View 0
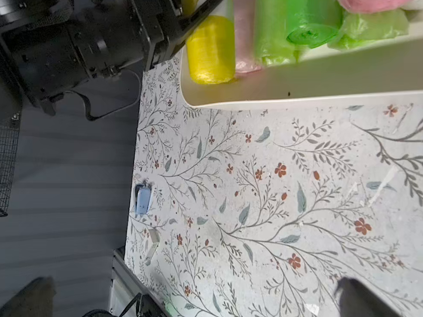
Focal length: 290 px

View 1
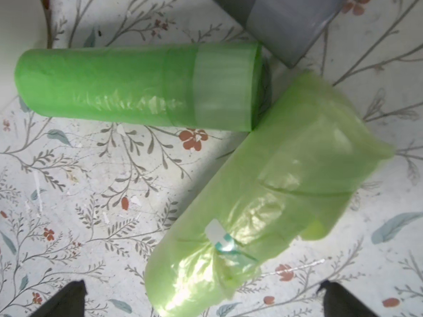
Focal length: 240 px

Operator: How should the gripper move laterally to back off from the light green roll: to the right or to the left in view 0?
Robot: left
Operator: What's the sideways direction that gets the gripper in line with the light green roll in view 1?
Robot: right
